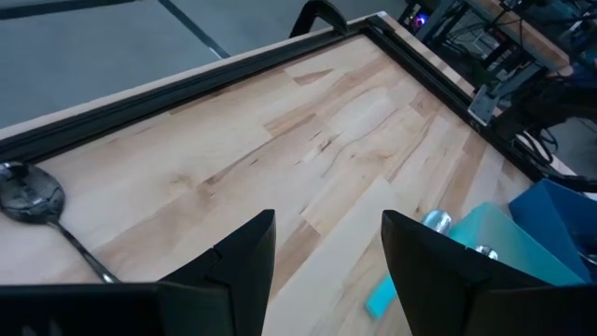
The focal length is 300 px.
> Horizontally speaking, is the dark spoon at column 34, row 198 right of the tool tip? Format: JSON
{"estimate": false}
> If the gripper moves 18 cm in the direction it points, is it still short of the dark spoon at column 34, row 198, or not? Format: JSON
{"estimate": false}
